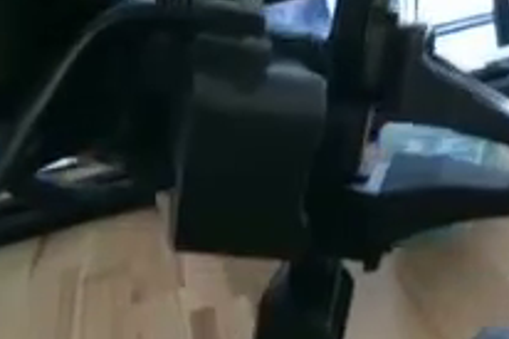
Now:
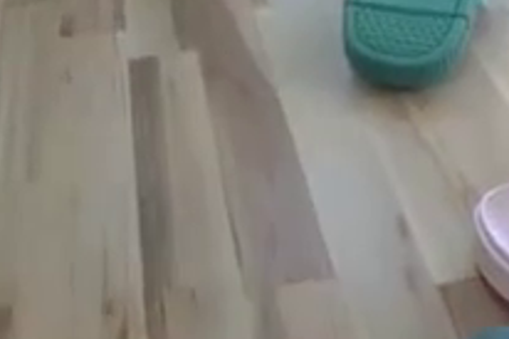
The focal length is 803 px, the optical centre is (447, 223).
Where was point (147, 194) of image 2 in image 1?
out of view
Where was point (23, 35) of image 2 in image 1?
[101, 307]
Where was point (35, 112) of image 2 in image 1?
out of view
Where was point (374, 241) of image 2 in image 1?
out of view
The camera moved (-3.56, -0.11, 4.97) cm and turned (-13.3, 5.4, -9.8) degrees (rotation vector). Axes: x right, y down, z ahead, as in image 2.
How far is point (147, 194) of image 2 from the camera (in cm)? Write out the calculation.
In image 1: out of view, so can't triangulate
Depth by eye ~ 42.3 cm
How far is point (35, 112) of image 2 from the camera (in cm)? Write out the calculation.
In image 1: out of view, so can't triangulate
Depth by eye ~ 47.3 cm
